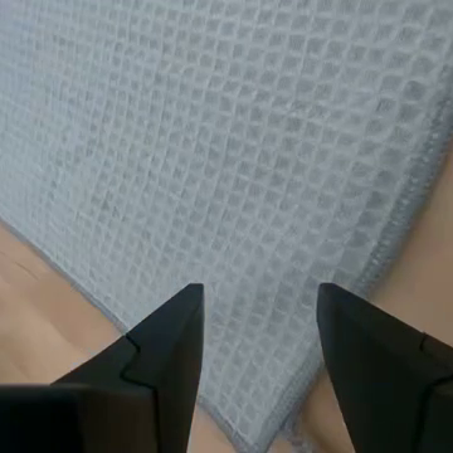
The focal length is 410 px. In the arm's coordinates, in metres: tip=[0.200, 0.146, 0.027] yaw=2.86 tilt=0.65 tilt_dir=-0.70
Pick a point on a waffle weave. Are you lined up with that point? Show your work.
Waffle weave: at (205, 164)
Spot straight below the gripper: (329, 271)
Offset right in the image ≈ -0.055 m
Offset up in the image ≈ 0.038 m
Image right, in the arm's axes = (cos(yaw), sin(yaw)) = (cos(2.86), sin(2.86)) = (-0.961, 0.278)
Image up, in the arm's axes = (-sin(yaw), cos(yaw)) = (-0.278, -0.961)
Move = offset right * image right + offset up * image up = -0.055 * (-0.961, 0.278) + 0.038 * (-0.278, -0.961) = (0.042, -0.052) m
Goal = tip + move = (0.200, 0.146) + (0.042, -0.052) = (0.242, 0.094) m
Distance to move = sqrt(0.042^2 + (-0.052)^2) = 0.067 m
Lined up (within 0.02 m)? 0.067 >= 0.02, so no
